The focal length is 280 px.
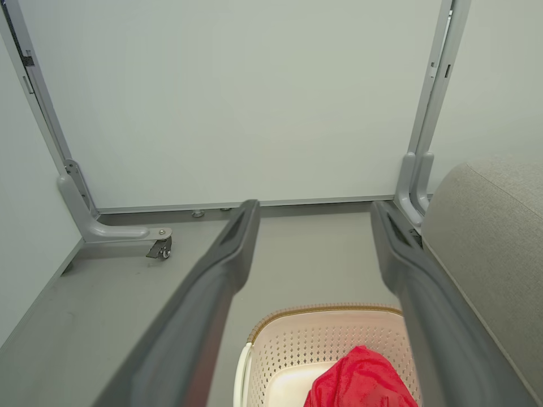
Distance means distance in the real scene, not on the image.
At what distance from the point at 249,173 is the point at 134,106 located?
33.4 cm

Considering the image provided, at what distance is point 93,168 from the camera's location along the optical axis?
0.801m

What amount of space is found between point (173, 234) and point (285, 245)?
34.4 centimetres

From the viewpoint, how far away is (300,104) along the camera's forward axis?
2.410 ft

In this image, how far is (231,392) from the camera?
522 millimetres

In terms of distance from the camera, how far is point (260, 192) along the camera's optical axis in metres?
0.873

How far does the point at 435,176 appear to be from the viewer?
2.876 feet

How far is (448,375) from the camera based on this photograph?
5.1cm

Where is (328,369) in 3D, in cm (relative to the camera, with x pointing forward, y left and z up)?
(52.7, -11.0, -31.9)

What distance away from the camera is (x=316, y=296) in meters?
0.684

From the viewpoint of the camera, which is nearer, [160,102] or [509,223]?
[509,223]

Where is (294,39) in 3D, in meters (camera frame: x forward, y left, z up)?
(0.650, -0.057, 0.395)

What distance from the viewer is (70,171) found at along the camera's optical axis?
796 millimetres

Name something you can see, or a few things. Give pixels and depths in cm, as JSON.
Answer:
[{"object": "basket", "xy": [306, 345], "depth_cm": 51.3}]

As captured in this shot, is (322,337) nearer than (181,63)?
Yes

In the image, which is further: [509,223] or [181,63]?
[181,63]

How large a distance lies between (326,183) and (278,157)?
18.1 centimetres

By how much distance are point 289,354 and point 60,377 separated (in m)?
0.442
